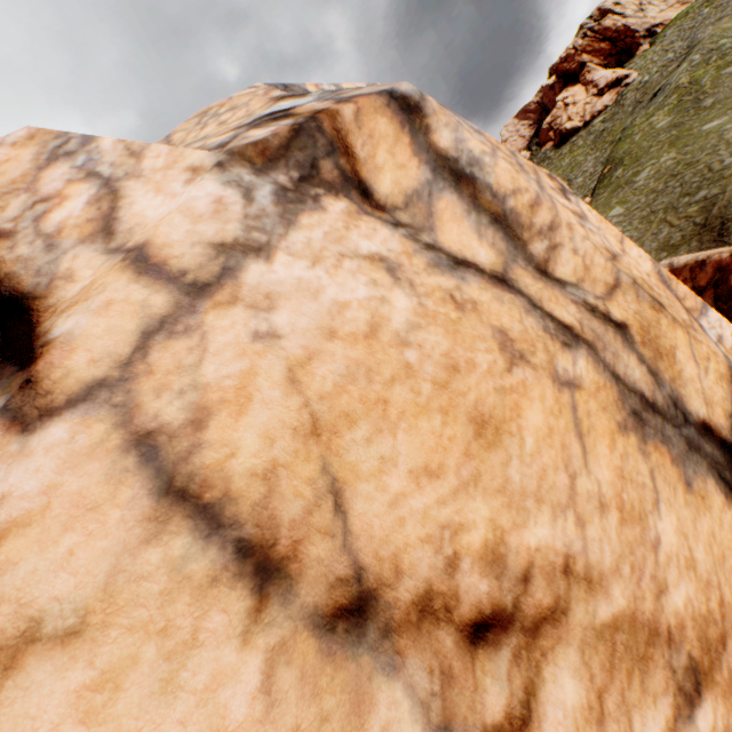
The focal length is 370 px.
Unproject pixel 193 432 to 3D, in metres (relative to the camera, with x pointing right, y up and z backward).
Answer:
(-1.07, -0.42, -2.28)

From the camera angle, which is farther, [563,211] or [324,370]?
[563,211]

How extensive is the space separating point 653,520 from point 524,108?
9043cm

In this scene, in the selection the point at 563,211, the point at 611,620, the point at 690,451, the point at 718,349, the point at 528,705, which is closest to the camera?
the point at 528,705

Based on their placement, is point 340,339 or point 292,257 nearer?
point 340,339

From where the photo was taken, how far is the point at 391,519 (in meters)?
2.62

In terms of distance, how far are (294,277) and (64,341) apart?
1.70m

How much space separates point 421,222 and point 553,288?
196 cm

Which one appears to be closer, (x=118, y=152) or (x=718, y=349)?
(x=118, y=152)

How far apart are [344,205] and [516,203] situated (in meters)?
2.60

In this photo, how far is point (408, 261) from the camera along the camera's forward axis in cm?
397

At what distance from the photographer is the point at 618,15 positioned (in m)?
56.7

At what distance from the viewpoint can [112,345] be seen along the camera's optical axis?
246 cm

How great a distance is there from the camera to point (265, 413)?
2.47 metres

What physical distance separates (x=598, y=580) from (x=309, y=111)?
19.7 feet

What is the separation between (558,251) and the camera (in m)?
5.20

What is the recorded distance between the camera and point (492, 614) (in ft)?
9.03

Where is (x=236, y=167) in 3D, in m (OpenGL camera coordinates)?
(-1.33, 2.03, -3.74)

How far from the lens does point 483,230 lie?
479 centimetres

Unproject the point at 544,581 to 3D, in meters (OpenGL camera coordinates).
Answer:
(1.50, -1.80, -3.06)

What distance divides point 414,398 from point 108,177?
11.9 ft

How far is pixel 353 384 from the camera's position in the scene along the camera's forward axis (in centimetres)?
285

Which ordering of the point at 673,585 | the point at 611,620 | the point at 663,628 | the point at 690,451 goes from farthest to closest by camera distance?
the point at 690,451
the point at 673,585
the point at 663,628
the point at 611,620
